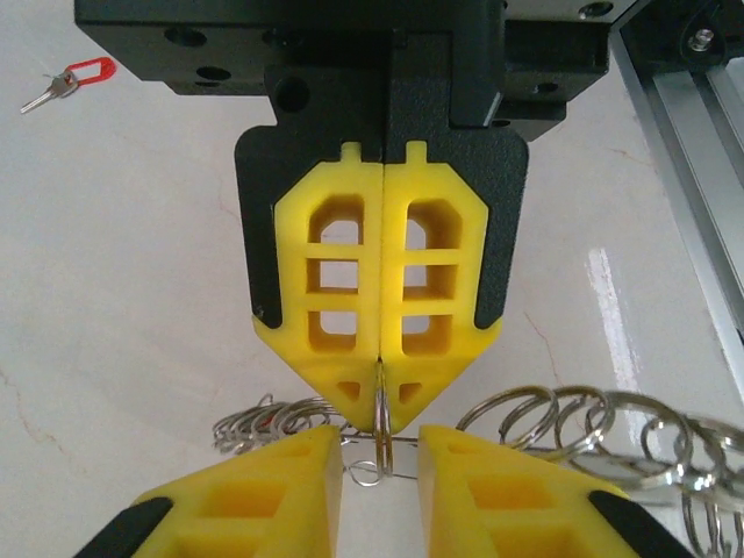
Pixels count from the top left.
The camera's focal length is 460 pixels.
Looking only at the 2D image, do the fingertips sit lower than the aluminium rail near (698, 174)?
Yes.
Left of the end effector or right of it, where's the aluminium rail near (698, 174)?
Right.
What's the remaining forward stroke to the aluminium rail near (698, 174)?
18.8 centimeters.
